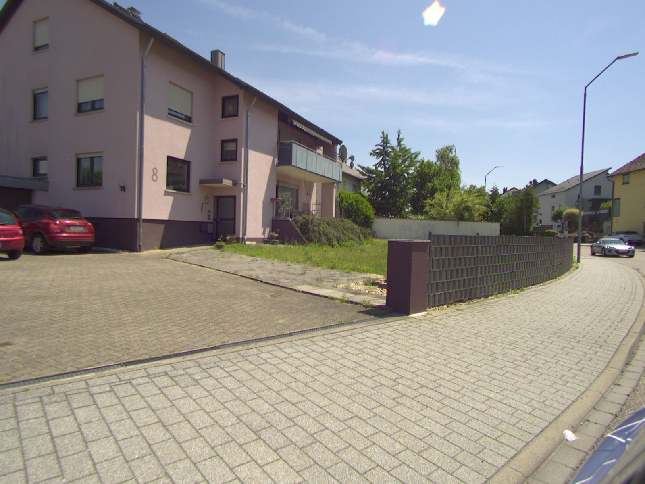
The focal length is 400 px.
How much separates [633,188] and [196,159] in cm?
4769

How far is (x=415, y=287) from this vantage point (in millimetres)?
6447

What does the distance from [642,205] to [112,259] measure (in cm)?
5084

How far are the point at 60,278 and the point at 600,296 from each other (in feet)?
38.3

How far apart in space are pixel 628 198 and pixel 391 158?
25.9m

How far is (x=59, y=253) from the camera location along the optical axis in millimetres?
12800

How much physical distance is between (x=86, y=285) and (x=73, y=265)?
10.6ft

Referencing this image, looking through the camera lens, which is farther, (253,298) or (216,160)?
(216,160)

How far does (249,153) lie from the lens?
58.7 ft

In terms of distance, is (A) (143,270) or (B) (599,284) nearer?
(A) (143,270)

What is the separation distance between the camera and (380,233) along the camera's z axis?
33.3 meters

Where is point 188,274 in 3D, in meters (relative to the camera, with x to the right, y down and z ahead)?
(-3.29, 0.76, 9.63)

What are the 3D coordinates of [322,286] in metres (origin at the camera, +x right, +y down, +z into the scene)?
(-0.01, 0.91, 8.56)

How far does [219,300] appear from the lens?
6851mm

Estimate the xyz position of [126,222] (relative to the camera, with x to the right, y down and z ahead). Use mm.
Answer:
(-7221, -673, 14318)

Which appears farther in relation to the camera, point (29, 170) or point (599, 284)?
point (29, 170)

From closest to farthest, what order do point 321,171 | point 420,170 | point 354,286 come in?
point 354,286
point 321,171
point 420,170

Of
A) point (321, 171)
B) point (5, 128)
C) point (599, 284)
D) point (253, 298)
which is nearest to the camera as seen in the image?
point (253, 298)

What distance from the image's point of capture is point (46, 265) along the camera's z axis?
9702mm

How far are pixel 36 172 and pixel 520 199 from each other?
36.1 m

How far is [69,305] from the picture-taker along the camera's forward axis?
5.83m

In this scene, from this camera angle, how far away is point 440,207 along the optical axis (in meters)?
31.7

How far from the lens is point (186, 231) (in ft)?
54.5
